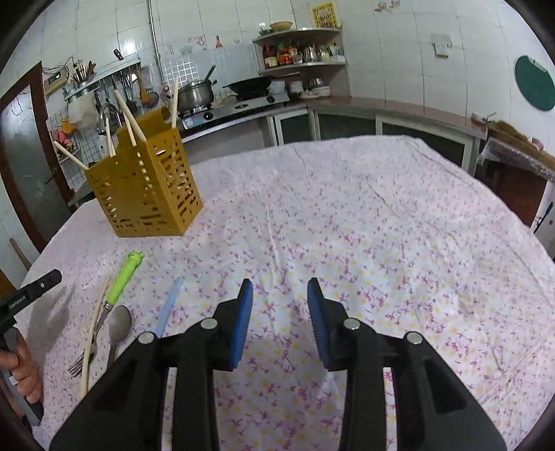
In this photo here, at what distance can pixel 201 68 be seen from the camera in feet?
4.003

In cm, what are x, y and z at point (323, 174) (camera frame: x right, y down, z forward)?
(7.3, -8.8, 33.4)

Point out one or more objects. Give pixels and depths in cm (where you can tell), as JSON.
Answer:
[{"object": "loose chopstick", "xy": [89, 340]}, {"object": "metal spoon", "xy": [118, 326], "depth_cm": 15.4}, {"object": "blue-handled utensil", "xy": [168, 305], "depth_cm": 17.8}, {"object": "yellow slotted utensil holder", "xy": [146, 187], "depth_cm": 22.8}, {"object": "green-handled fork", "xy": [121, 278], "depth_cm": 20.4}, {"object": "tablecloth", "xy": [382, 226], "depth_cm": 21.5}]

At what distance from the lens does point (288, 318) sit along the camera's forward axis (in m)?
0.155

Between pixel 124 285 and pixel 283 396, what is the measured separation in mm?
215

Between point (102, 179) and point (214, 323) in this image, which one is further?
point (102, 179)

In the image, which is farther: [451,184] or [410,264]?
[451,184]

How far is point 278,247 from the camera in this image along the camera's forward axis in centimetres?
21.8

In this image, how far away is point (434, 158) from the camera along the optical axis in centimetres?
33.0

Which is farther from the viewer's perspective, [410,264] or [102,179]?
[102,179]

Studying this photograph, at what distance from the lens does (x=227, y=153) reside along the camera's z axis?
3.846 feet

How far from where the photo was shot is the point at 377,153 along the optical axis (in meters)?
0.374

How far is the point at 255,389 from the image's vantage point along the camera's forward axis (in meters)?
0.113

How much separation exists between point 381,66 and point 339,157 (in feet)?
4.855

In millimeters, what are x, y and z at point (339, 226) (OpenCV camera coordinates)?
(67, -3, 228)

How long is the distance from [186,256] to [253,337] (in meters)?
0.131

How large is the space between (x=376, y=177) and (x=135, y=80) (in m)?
1.603

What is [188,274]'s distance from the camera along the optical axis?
0.681 feet
